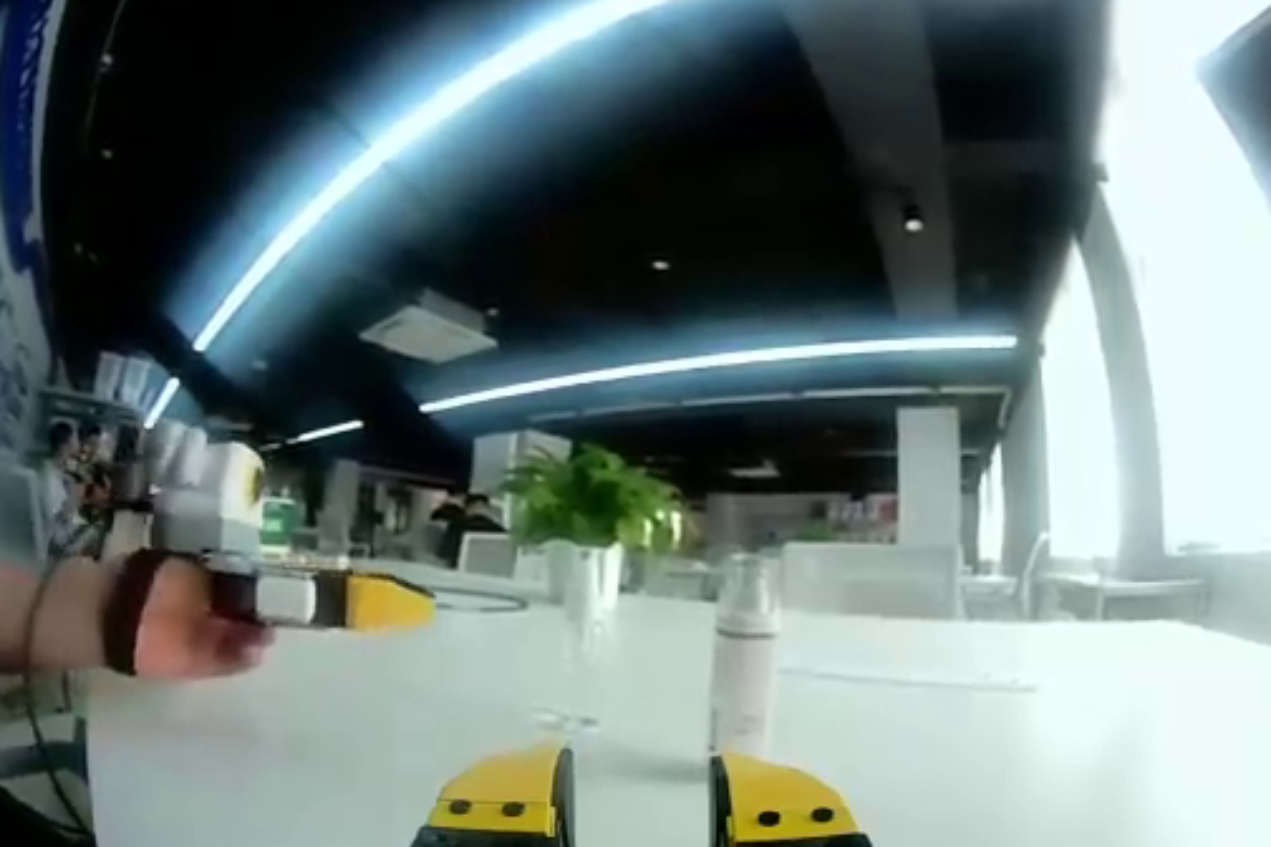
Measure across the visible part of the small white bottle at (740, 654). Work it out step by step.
True size ~ 3.2 cm
Edge pixels: (716, 652), (776, 657)
Size in pixels = sqrt((776 - 716)**2 + (657 - 652)**2) = 60 px
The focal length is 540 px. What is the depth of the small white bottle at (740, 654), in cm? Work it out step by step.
Depth = focal length * true size / size in pixels = 540 * 3.2 / 60 = 28.8 cm
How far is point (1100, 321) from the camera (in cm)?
203.5
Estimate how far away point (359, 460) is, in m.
5.13
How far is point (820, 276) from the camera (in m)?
3.23
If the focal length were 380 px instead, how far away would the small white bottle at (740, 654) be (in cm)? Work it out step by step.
Depth = focal length * true size / size in pixels = 380 * 3.2 / 60 = 20.3 cm
